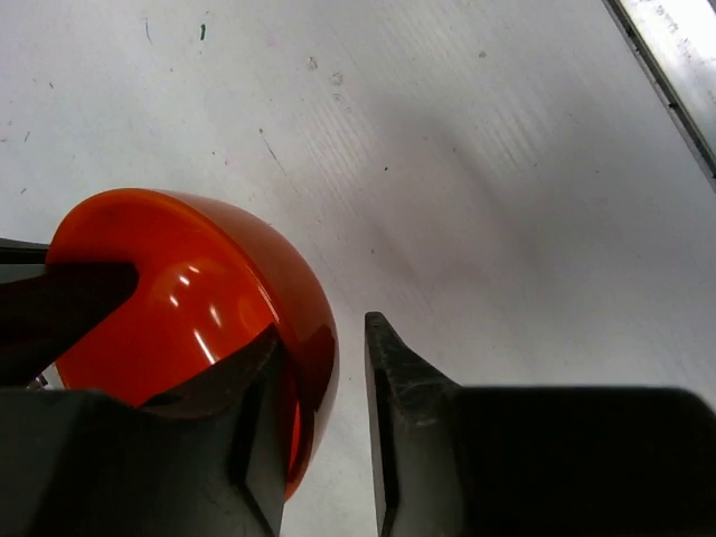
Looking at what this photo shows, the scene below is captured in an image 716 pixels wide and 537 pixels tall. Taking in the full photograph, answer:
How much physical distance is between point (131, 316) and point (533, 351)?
0.578ft

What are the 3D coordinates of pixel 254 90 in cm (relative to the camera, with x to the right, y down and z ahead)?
(-5.1, -9.7, 23.3)

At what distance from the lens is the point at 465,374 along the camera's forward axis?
0.738 feet

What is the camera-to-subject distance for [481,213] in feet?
0.64

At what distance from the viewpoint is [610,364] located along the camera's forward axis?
7.36 inches

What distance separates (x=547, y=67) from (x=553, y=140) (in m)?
0.03

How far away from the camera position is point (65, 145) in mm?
340

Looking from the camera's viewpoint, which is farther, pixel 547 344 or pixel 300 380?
pixel 547 344

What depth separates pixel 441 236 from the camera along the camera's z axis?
0.679 feet

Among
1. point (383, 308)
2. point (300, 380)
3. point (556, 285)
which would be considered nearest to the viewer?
point (300, 380)

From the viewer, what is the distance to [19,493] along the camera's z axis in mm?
30

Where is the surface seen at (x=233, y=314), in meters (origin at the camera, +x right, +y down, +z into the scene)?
(-0.049, 0.018, 0.185)

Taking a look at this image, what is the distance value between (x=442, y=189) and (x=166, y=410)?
0.527ft

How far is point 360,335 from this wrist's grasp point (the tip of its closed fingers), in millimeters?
105

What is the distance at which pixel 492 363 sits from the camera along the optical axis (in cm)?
21.5

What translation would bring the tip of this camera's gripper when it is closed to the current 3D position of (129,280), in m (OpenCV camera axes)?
(-0.078, -0.014, 0.015)

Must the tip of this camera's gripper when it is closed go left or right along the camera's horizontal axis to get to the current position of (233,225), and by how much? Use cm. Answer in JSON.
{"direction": "left", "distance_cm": 2.8}

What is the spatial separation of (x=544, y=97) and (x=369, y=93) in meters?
0.07

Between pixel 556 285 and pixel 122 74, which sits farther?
pixel 122 74

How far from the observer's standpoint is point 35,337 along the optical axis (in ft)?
0.47

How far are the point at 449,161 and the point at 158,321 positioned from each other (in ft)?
0.47

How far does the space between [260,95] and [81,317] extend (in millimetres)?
142

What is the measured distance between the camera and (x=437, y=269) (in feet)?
0.70

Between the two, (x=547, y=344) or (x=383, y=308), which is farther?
(x=383, y=308)

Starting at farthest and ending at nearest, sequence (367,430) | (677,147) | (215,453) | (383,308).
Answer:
(367,430) > (383,308) > (677,147) > (215,453)

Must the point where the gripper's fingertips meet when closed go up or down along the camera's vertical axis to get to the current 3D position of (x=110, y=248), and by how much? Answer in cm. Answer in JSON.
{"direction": "up", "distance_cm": 2.5}

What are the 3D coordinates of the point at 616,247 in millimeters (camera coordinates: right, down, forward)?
(105, -10, 171)
